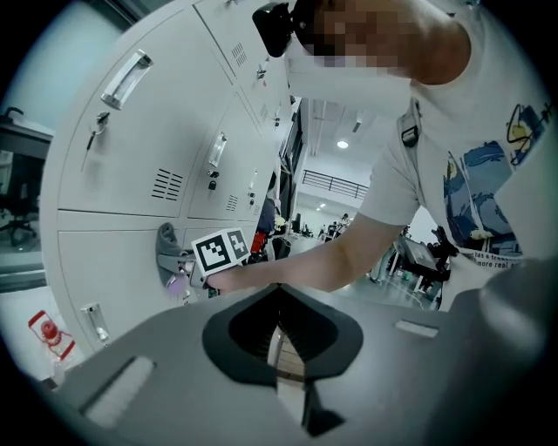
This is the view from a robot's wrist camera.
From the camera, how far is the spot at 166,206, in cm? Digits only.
23.9
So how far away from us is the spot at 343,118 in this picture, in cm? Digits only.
385.4
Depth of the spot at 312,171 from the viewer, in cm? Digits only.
650.8
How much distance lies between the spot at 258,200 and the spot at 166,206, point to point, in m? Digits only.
0.547
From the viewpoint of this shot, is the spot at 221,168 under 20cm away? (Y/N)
N
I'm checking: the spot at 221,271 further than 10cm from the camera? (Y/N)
Y
